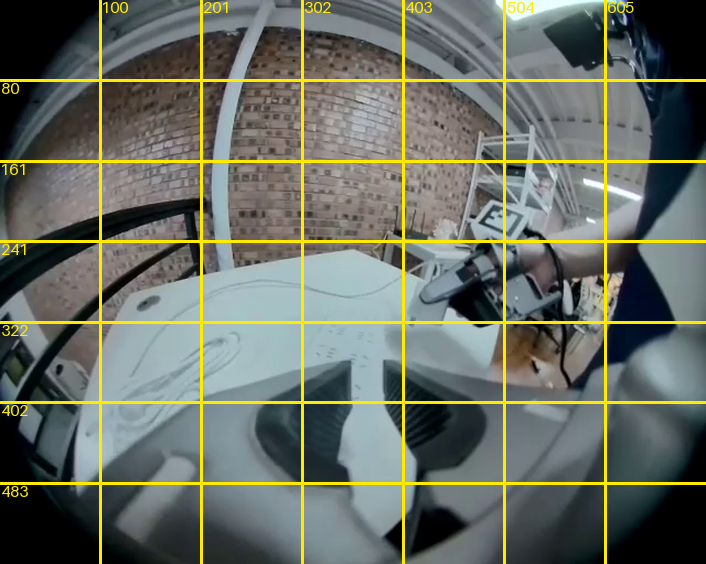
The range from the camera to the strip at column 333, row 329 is 10.8 inches.
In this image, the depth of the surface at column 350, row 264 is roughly 21.7 inches.
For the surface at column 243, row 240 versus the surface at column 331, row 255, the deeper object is the surface at column 243, row 240.
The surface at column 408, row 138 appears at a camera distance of 41.1 inches.
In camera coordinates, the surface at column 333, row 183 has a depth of 41.6 inches.
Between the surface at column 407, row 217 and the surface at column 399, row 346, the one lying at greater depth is the surface at column 407, row 217.
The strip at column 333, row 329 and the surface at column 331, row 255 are 15.6 inches apart.
